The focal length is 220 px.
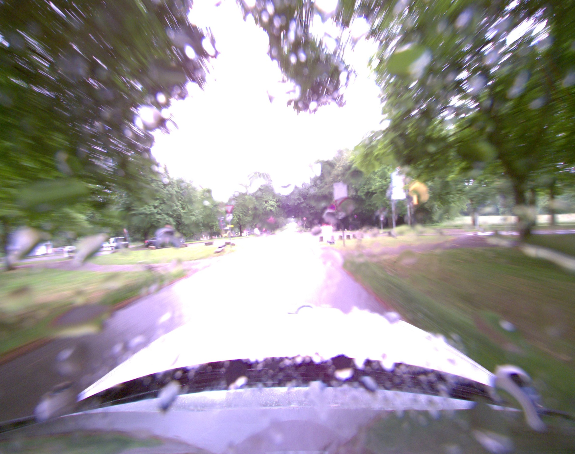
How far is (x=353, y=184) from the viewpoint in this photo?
142 feet

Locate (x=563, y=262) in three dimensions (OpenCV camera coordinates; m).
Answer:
(8.19, 1.09, 6.47)

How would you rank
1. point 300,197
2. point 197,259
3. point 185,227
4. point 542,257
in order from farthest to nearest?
point 300,197 > point 185,227 > point 197,259 > point 542,257

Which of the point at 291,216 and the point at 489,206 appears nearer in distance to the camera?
the point at 489,206

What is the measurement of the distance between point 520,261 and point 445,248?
3739mm

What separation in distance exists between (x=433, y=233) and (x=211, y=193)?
141 ft

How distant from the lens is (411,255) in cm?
959

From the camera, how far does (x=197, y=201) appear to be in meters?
46.2

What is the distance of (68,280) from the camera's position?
10.1 m

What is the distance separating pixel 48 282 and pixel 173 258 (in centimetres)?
552

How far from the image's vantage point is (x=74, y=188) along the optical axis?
6656mm

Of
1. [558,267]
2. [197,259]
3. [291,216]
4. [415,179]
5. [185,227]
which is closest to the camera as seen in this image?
[558,267]

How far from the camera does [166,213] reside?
38354 millimetres

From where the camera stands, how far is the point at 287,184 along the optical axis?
54604 mm

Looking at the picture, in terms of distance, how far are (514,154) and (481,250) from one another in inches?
163

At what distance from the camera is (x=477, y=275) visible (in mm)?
5956

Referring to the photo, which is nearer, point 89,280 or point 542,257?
point 542,257

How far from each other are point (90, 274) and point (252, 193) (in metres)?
43.0

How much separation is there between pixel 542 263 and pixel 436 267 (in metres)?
2.85

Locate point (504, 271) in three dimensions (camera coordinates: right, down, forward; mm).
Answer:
(5862, 1248, 5928)

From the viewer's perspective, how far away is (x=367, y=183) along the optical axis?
4199cm

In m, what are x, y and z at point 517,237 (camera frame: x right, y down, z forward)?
(9.91, 0.49, 9.44)

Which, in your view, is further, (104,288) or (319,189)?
(319,189)
